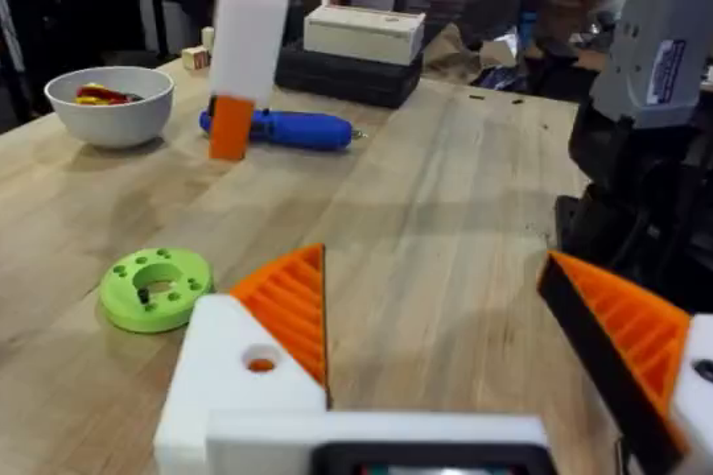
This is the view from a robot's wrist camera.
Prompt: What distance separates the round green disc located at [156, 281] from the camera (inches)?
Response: It's 16.3 in away.

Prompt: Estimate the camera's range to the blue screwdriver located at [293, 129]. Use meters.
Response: Close to 0.629 m.

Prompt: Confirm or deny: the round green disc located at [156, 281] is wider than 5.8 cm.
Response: yes

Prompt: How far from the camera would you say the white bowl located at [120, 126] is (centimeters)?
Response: 57.1 cm.

